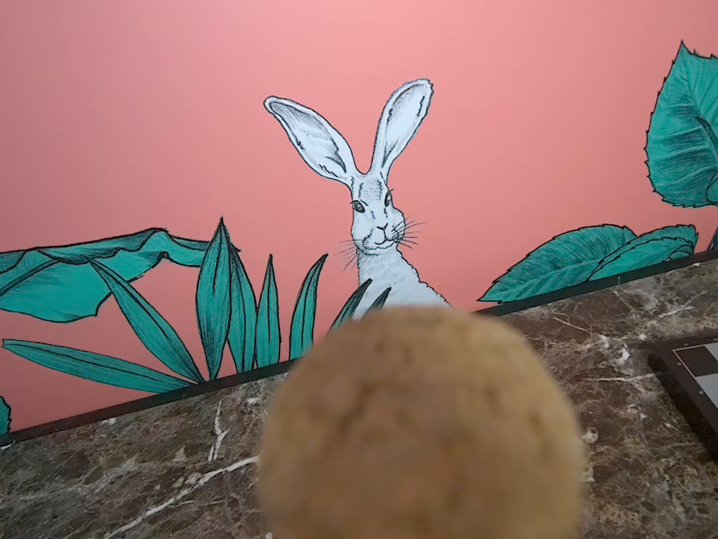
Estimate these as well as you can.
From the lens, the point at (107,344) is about 52 cm away.
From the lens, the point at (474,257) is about 49 cm away.
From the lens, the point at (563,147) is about 42 cm away.
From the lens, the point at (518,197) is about 45 cm away.
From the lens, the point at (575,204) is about 46 cm away.
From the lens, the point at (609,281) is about 50 cm away.
